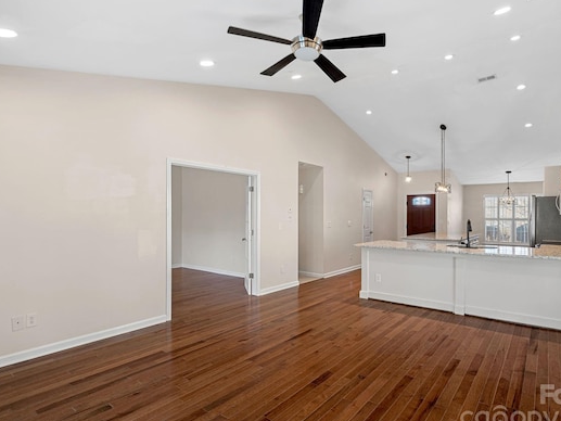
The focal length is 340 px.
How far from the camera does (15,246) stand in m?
3.29

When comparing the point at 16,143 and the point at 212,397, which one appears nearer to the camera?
the point at 212,397

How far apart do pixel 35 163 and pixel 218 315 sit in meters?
2.61

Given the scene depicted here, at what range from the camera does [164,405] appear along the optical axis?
2.46 m

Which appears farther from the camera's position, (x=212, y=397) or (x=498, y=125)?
(x=498, y=125)

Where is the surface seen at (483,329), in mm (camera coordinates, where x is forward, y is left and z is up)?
(3744, -2321, -1358)

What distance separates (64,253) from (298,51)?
2.96 metres

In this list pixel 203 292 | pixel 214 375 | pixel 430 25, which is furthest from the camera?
pixel 203 292

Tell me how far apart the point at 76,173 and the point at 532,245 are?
7.29m

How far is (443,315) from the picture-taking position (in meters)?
4.30

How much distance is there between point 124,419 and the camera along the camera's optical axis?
2.31 m

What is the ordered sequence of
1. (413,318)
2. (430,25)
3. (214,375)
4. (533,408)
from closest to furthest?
1. (533,408)
2. (214,375)
3. (430,25)
4. (413,318)

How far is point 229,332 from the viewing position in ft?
12.8

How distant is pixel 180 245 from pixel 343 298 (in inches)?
184

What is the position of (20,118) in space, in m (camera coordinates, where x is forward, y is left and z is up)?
(3.32, 2.35, 0.83)

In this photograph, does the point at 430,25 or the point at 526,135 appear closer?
the point at 430,25

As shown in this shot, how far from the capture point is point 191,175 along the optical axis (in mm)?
8204

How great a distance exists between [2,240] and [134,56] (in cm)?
206

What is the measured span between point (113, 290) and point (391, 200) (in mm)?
7765

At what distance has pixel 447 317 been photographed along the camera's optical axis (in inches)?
166

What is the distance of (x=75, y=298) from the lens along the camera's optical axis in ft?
11.9

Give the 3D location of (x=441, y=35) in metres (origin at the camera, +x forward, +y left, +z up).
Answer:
(3.83, -1.84, 2.00)

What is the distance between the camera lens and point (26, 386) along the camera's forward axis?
283 cm
